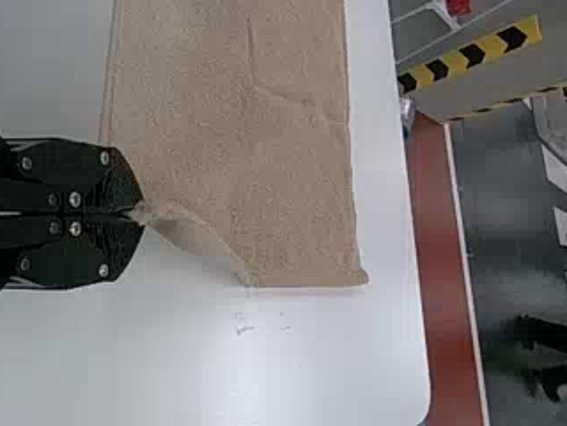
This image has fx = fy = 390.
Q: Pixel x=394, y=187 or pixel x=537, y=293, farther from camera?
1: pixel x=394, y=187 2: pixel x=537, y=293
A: 2: pixel x=537, y=293
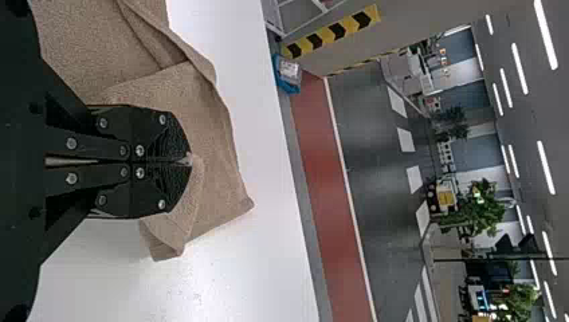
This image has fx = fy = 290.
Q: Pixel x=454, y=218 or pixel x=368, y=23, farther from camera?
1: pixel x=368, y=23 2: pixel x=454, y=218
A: 2: pixel x=454, y=218
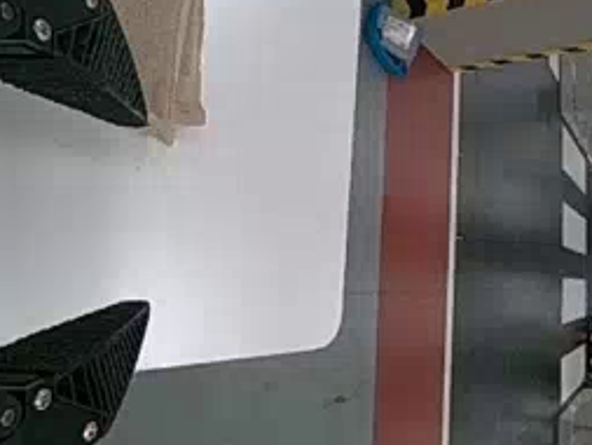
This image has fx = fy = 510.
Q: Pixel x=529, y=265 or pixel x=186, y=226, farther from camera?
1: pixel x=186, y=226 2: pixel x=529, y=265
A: 2: pixel x=529, y=265
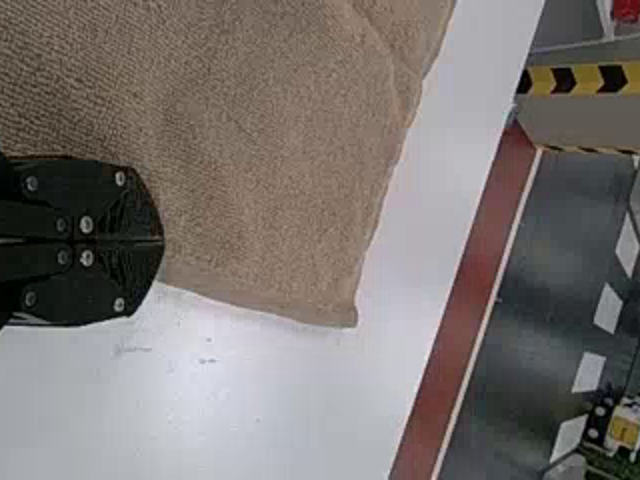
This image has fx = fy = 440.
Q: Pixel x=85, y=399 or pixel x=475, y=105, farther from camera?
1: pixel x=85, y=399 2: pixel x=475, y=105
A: 2: pixel x=475, y=105
